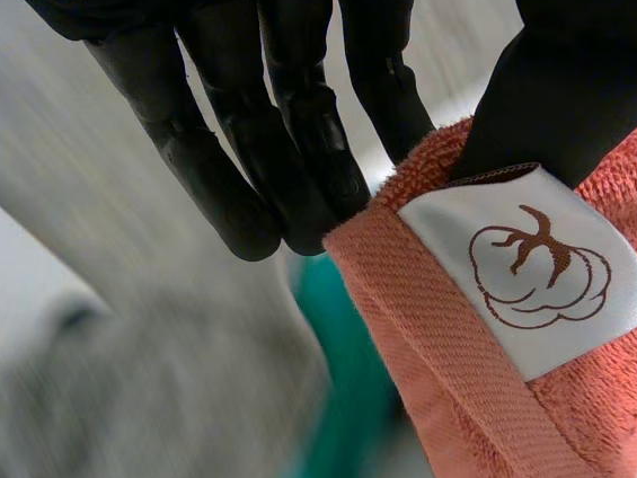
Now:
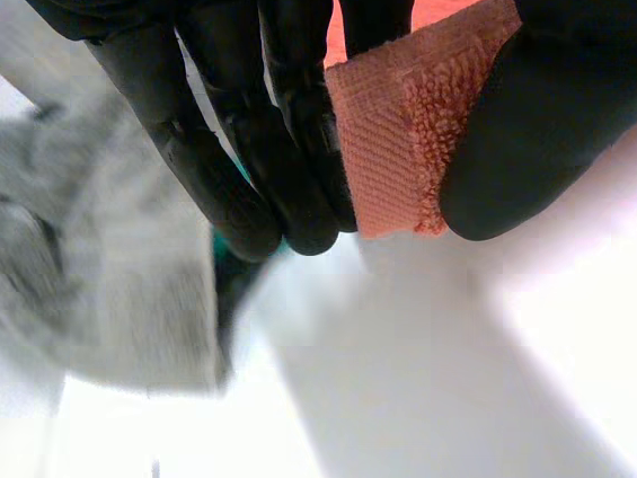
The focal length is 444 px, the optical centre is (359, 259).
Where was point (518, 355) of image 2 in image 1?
out of view
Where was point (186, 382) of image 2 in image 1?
out of view
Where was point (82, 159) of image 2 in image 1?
[106, 409]
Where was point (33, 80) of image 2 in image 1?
[79, 252]
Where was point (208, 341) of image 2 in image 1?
out of view
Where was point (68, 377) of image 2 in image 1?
out of view
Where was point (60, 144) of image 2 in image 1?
[86, 388]
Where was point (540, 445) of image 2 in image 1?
out of view
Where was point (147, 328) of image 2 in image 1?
out of view
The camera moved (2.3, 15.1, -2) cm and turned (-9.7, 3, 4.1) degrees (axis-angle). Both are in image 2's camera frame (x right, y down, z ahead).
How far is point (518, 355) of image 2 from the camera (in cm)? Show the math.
Match in image 1: out of view, so can't triangulate
Depth ≈ 17.1 cm
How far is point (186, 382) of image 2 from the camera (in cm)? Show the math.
Match in image 1: out of view, so can't triangulate
Depth ≈ 22.6 cm
